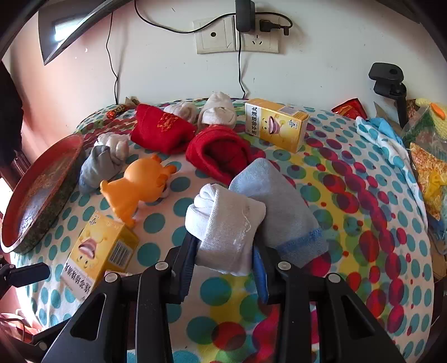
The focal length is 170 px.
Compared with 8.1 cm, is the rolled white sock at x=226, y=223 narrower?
yes
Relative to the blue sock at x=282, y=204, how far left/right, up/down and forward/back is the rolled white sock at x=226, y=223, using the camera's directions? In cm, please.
left: 4 / down: 1 / back: 2
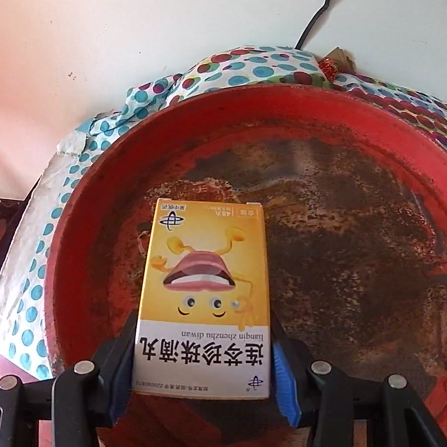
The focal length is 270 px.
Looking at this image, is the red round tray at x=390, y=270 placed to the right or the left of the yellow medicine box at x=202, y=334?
right
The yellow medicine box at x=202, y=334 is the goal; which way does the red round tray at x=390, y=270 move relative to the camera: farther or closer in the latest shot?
closer
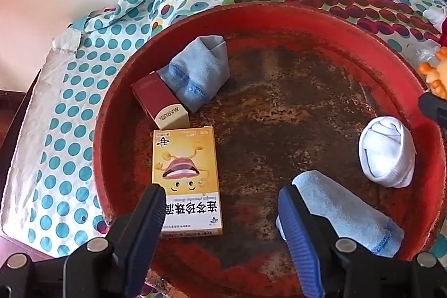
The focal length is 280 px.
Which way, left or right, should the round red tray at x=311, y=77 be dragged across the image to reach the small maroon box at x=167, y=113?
left
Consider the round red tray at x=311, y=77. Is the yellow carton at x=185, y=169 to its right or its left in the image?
left
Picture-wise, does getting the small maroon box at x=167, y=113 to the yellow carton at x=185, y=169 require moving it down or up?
down
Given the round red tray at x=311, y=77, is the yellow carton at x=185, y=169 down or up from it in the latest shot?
down
